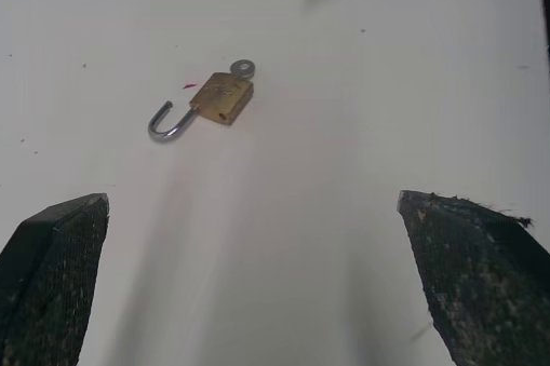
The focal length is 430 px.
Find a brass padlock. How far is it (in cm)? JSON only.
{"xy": [220, 100], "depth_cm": 19.9}
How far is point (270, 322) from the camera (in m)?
0.145
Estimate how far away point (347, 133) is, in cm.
18.1
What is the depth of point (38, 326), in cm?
6.6
